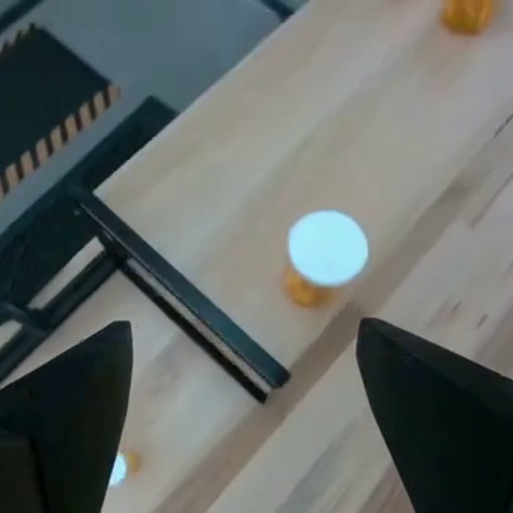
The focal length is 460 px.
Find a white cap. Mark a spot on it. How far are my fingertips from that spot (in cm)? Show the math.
Where the fingertips would meet: at (245, 341), depth ≈ 11.0 cm
White cap: at (327, 241), depth ≈ 26.6 cm
Ahead = object depth - fingertip depth = 26.6 - 11.0 = 15.6 cm
Right of the fingertips ≈ 6.1 cm
Down from the fingertips ≈ -3.0 cm
Straight-line distance = √(ahead² + right² + down²) = √(15.6² + 6.1² + (-3.0)²) = 17.0 cm
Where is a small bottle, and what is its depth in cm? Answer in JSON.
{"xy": [469, 22], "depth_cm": 38.1}
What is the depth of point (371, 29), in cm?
39.6
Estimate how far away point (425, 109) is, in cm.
36.6
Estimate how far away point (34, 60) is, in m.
1.659
